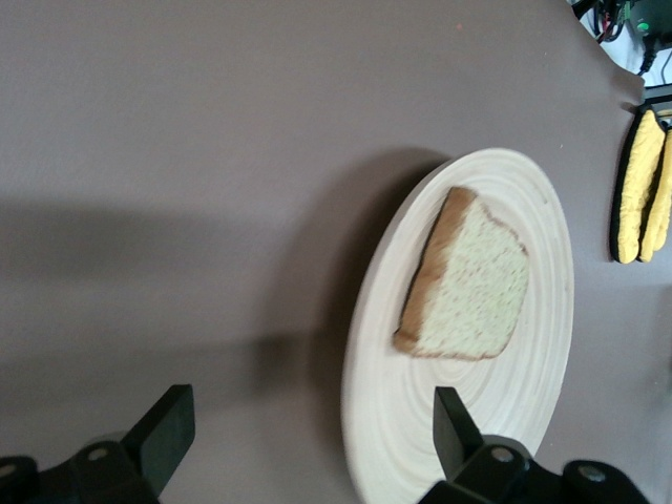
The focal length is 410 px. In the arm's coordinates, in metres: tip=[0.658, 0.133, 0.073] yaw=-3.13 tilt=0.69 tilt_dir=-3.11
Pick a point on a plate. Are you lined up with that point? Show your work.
Plate: pixel (509, 391)
Where the gripper would land, going straight down: (233, 364)
Gap right in the picture ≈ 0.270 m
Gap up in the picture ≈ -0.087 m
Picture right, in the arm's axes = (cos(yaw), sin(yaw)) = (cos(-3.13), sin(-3.13)) = (-1.000, -0.012)
Picture up, in the arm's axes = (-sin(yaw), cos(yaw)) = (0.012, -1.000)
Move = gap right × picture right + gap up × picture up = 0.270 × (-1.000, -0.012) + (-0.087) × (0.012, -1.000) = (-0.271, 0.084) m
New position = tip + move = (0.658, 0.133) + (-0.271, 0.084) = (0.387, 0.217) m
Distance to move = √((-0.271)² + 0.084²) = 0.284 m
Lined up (within 0.02 m)? 0.284 ≥ 0.02, so no
